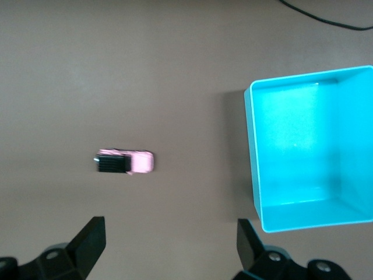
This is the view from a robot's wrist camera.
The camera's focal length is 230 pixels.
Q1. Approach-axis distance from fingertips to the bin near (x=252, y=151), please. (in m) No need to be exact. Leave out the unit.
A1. 0.35

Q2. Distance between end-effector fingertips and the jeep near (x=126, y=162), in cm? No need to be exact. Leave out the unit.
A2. 42

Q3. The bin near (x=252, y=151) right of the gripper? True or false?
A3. true

